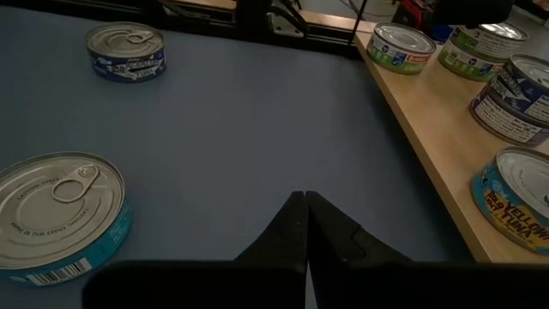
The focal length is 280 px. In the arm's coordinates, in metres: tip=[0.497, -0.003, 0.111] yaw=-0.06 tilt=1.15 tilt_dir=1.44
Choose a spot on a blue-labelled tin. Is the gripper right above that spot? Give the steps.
Blue-labelled tin: pixel (519, 202)
Spot straight below the gripper: (263, 302)
Gap right in the picture ~ 0.173 m
Gap up in the picture ~ 0.053 m
Picture right, in the arm's axes = (cos(yaw), sin(yaw)) = (cos(-0.06), sin(-0.06)) = (0.998, -0.060)
Picture up, in the arm's axes = (-sin(yaw), cos(yaw)) = (0.060, 0.998)
Move = gap right * picture right + gap up * picture up = 0.173 * (0.998, -0.060) + 0.053 * (0.060, 0.998) = (0.176, 0.043) m
Target = tip + move = (0.497, -0.003) + (0.176, 0.043) = (0.673, 0.040) m
Length of the move = sqrt(0.176**2 + 0.043**2) = 0.181 m
Lined up (within 0.02 m)? 0.181 >= 0.02, so no
